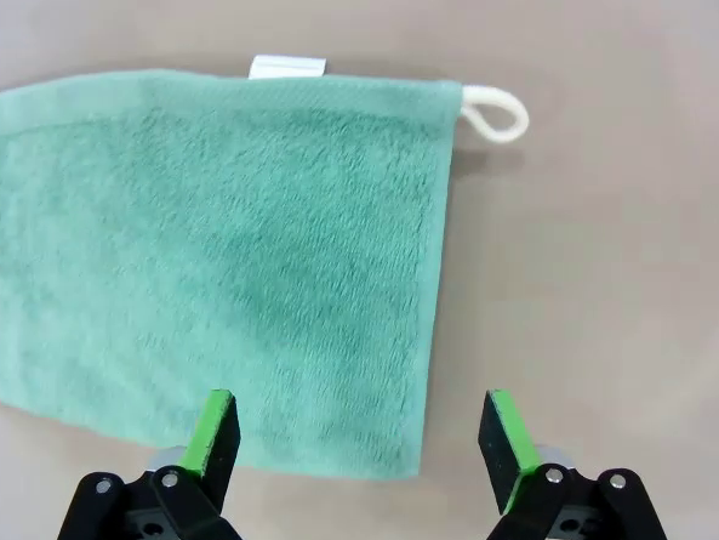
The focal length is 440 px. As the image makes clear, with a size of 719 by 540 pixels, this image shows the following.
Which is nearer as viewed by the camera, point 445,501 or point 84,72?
point 84,72

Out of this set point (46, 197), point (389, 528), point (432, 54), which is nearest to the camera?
point (432, 54)

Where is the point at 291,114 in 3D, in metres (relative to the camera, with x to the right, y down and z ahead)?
(-0.027, -0.061, 0.164)

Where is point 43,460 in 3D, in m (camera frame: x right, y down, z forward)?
(-0.217, 0.131, 0.225)

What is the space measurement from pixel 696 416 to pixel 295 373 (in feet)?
0.74

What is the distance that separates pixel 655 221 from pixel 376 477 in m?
0.18

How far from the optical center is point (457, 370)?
0.19 metres

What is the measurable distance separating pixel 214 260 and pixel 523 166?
0.14 metres

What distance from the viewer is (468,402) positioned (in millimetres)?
193

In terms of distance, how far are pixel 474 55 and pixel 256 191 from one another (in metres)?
0.11

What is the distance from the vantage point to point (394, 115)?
0.16 meters

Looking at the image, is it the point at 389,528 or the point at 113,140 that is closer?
the point at 113,140

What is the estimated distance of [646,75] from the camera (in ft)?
0.51

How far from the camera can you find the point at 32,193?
0.600 ft

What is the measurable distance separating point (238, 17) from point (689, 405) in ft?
0.99

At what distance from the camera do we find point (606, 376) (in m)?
0.19

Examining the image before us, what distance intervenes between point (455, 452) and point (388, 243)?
108 mm

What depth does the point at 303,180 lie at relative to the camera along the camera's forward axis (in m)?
0.17

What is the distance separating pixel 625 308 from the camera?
0.588 ft

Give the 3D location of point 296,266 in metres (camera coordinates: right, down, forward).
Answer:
(-0.026, -0.002, 0.182)

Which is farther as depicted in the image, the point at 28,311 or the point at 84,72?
the point at 28,311

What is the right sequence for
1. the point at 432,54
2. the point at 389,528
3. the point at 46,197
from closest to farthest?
the point at 432,54 → the point at 46,197 → the point at 389,528

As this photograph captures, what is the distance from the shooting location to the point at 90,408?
0.21 metres
